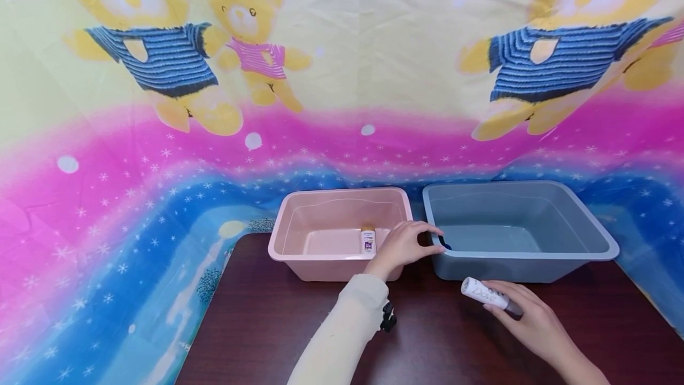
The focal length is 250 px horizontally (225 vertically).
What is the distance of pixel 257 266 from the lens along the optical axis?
0.73 m

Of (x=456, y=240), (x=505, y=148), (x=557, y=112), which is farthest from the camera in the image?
(x=456, y=240)

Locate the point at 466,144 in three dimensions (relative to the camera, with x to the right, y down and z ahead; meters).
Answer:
(0.245, -0.102, 0.478)

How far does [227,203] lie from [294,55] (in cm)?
46.6

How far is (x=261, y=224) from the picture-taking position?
77.0 centimetres

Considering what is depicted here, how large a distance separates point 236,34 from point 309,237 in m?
0.56

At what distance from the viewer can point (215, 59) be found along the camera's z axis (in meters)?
0.42

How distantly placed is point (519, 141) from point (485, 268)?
11.68 inches

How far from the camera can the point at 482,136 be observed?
1.482 feet

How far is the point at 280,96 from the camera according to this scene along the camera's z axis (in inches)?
18.20

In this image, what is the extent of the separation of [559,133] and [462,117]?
26.2 cm

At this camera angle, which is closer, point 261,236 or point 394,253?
point 394,253

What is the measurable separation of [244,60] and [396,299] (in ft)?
2.10

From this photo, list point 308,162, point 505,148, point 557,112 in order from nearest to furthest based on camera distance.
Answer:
point 557,112 < point 505,148 < point 308,162

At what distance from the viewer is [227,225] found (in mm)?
744

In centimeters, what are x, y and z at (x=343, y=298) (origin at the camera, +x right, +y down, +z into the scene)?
(0.9, 18.6, 39.4)

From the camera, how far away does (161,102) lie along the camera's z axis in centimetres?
43.8

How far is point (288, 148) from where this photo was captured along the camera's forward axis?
590 millimetres

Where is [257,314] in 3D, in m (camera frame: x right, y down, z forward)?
(-0.197, 0.336, 0.619)

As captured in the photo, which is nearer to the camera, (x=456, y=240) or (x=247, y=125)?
(x=247, y=125)

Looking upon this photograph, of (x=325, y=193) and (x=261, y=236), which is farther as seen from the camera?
(x=261, y=236)

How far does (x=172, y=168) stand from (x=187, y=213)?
0.13m

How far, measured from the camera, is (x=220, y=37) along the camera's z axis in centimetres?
41.5
